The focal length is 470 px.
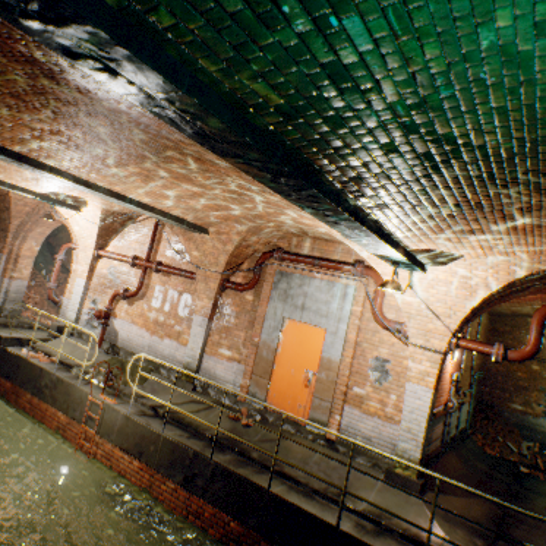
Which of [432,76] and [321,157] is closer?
[432,76]

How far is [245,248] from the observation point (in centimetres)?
1166

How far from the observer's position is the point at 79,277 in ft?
48.1

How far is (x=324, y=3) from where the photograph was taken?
2164 millimetres

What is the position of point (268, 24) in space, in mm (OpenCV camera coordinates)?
(-25, -1289, 2300)

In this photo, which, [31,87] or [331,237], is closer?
[31,87]

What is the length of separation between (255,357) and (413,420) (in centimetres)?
361

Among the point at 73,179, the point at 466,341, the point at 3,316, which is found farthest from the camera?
the point at 3,316

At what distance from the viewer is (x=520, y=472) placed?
15.8m

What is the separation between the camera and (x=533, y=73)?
270 centimetres

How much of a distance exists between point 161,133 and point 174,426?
725 cm

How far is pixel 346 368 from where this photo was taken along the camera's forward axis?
10.5m

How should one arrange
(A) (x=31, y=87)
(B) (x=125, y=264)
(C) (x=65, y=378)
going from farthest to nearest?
(B) (x=125, y=264) > (C) (x=65, y=378) > (A) (x=31, y=87)

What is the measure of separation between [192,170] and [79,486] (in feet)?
25.3

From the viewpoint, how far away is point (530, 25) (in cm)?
229

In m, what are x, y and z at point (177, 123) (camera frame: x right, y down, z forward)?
(-0.71, -1.12, 3.31)

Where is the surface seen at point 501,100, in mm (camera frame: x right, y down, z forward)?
(1403, -1096, 3039)

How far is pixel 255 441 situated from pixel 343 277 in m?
3.97

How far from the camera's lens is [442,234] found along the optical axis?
22.1ft

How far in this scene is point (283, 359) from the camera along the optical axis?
11266 millimetres

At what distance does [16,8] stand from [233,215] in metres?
8.08

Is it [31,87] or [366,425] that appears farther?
[366,425]

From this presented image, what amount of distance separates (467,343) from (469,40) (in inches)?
312
